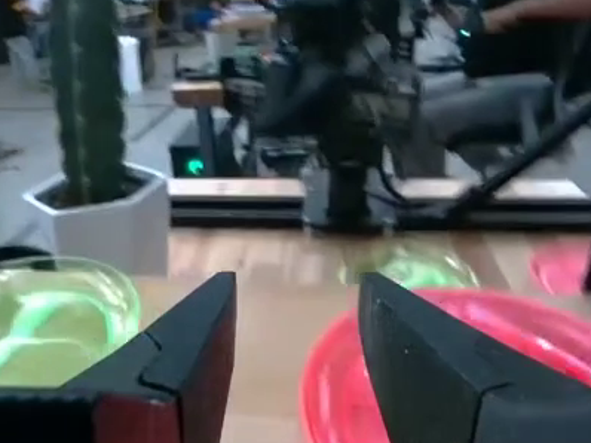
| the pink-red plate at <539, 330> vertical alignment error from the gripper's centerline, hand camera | down by 0.083 meters |
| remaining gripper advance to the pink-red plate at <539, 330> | 0.109 meters |
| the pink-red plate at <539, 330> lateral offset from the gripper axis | right by 0.130 meters |
